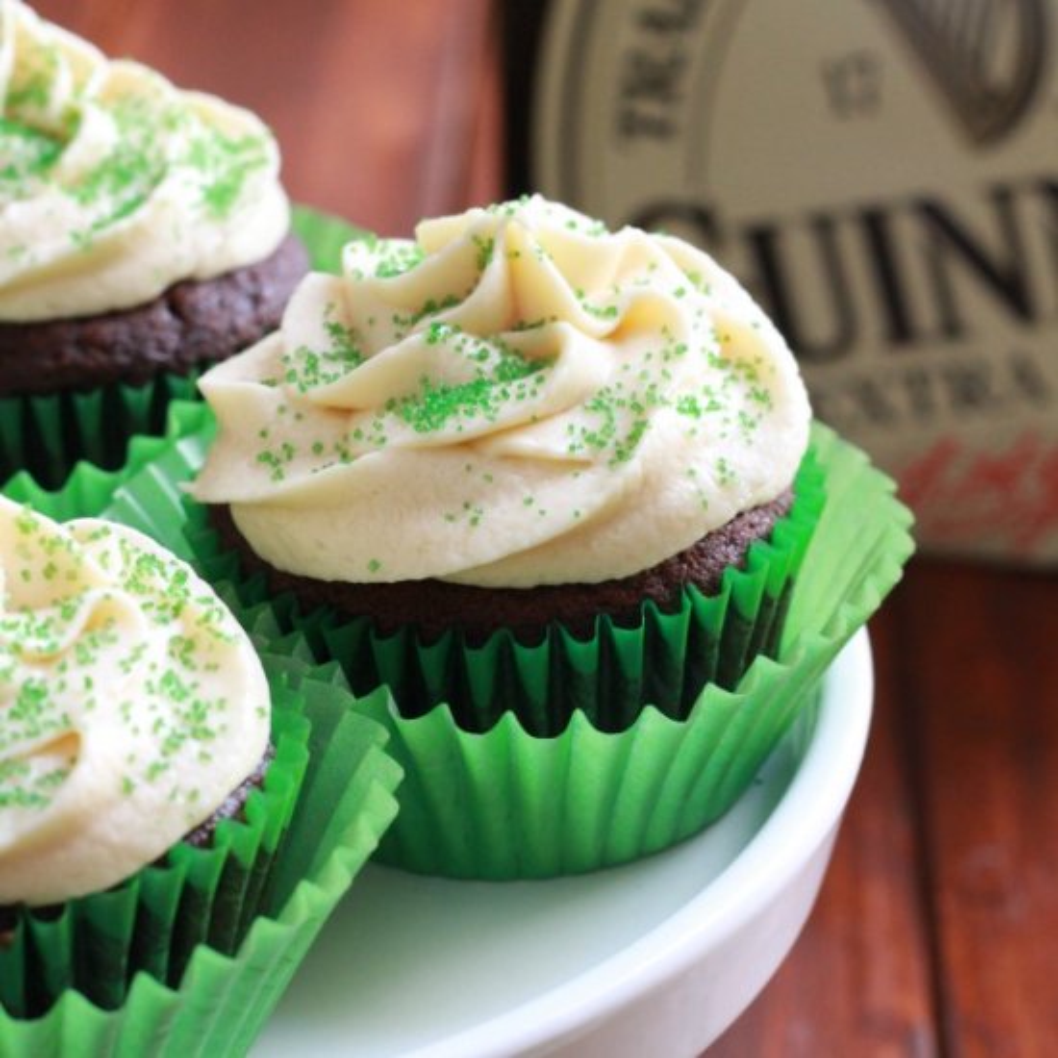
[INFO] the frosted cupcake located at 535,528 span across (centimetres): 7.2
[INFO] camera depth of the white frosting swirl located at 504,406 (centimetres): 34.8
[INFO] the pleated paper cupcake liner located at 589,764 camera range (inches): 13.7
